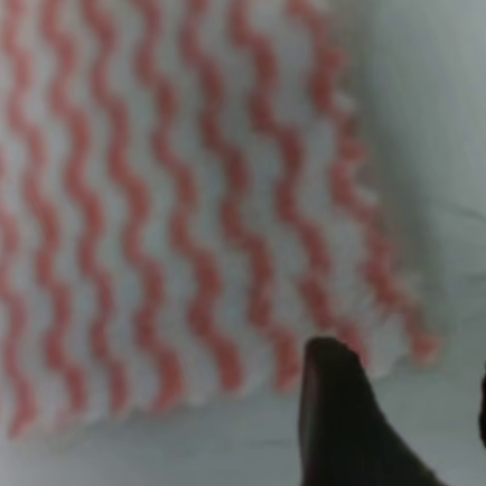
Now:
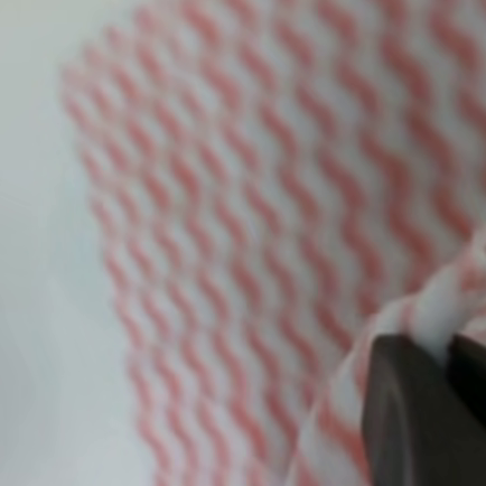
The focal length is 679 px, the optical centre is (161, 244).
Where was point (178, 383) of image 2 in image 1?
out of view
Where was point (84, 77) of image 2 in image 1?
out of view
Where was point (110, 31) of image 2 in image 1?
out of view
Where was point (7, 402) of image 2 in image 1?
out of view
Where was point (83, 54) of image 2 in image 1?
out of view
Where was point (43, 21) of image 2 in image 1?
out of view
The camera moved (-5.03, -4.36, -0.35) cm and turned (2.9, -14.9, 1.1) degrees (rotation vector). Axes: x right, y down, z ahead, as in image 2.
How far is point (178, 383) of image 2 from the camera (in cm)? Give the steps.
In image 1: out of view, so can't triangulate
Estimated depth ~ 24.6 cm
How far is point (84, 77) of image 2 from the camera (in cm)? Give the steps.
In image 1: out of view, so can't triangulate
Estimated depth ~ 27.7 cm
